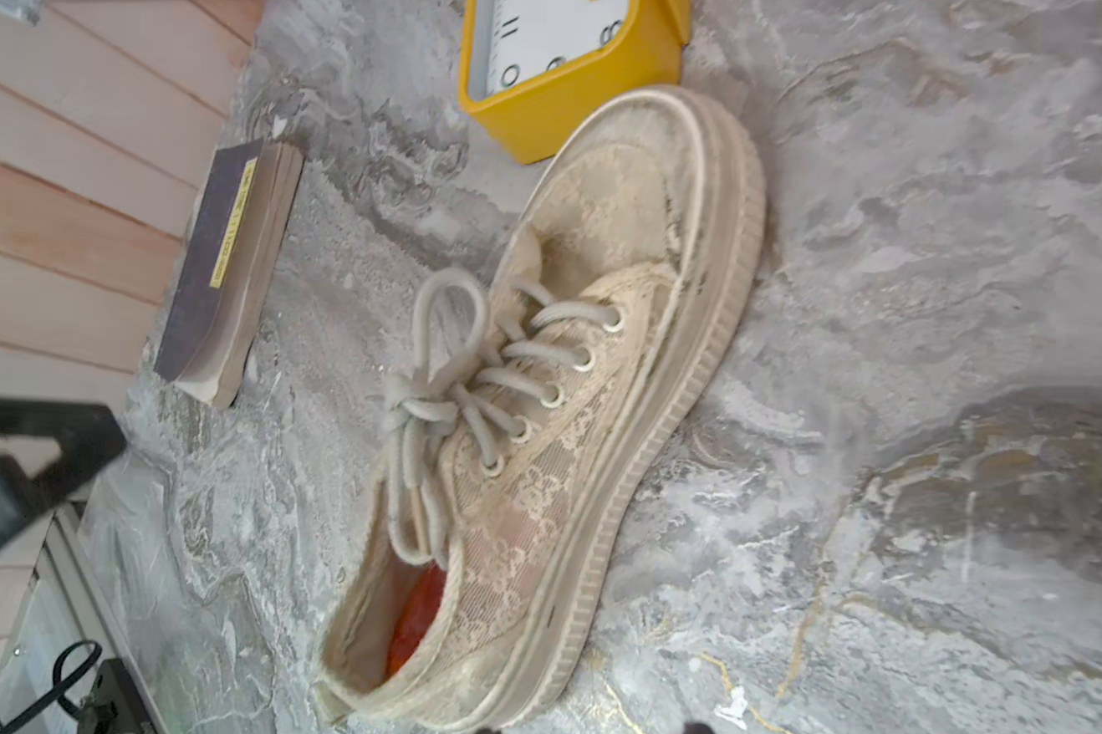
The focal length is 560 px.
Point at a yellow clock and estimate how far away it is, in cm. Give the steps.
Position in the image: (574, 31)
Endpoints: (461, 54), (681, 54)
Span in the image = 681 - 461 = 220 px
Actual span ≈ 10.7 cm
Distance = focal length × actual span / span in the image = 560 × 10.7 / 220 = 27.2 cm
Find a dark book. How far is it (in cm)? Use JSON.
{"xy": [240, 222], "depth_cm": 41.0}
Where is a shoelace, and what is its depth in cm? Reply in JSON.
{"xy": [430, 400], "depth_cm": 18.4}
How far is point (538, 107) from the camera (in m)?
0.253
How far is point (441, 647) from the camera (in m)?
0.175
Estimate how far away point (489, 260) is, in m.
0.302
